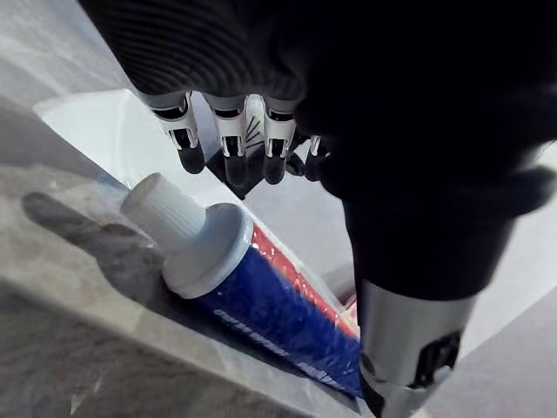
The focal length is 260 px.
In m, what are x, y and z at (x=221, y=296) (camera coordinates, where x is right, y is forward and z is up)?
(-0.022, 0.088, -0.026)

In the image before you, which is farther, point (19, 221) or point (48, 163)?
point (48, 163)

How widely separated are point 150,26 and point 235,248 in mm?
64

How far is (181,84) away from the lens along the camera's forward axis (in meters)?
0.061

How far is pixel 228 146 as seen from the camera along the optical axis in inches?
6.28

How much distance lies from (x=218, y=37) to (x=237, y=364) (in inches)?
3.21

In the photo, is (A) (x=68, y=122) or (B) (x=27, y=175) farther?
(A) (x=68, y=122)

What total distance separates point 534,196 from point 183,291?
0.302ft

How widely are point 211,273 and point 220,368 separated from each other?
29mm

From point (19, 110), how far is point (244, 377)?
0.492 ft

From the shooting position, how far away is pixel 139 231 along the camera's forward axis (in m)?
0.087

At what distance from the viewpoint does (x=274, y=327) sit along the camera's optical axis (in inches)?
3.55

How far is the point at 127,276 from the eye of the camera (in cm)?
6.8

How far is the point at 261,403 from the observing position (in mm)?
74

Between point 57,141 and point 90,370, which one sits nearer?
point 90,370

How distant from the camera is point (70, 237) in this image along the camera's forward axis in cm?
6.1

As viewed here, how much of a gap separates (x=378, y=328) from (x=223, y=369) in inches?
1.69

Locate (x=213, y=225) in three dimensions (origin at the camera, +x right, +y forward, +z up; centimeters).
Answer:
(-2.7, 9.8, -0.3)

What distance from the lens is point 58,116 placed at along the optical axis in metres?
0.131

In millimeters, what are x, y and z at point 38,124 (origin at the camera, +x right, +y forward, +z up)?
(-108, 114, 41)

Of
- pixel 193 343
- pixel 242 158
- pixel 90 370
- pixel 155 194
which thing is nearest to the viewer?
pixel 90 370

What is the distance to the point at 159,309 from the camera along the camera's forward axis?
0.069 metres

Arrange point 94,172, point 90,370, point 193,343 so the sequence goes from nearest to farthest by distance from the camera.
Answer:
point 90,370 → point 193,343 → point 94,172
